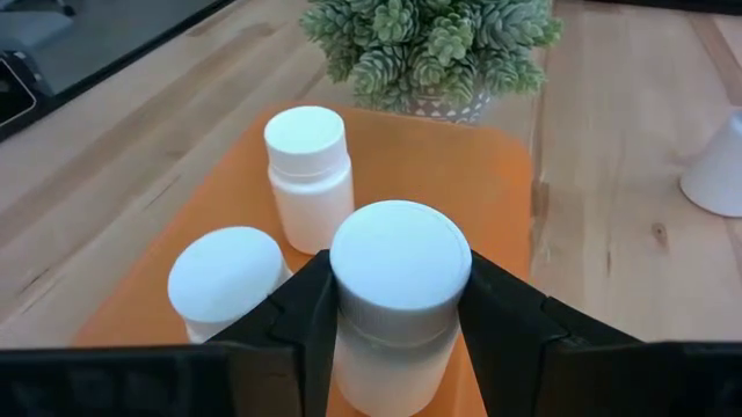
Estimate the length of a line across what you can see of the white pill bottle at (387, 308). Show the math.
Real size ≈ 2.9 cm
Endpoints: (340, 308), (457, 308)
Apparent size = 457 − 340 = 117 px
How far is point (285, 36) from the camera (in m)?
0.400
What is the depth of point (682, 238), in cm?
21.2
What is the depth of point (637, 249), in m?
0.208
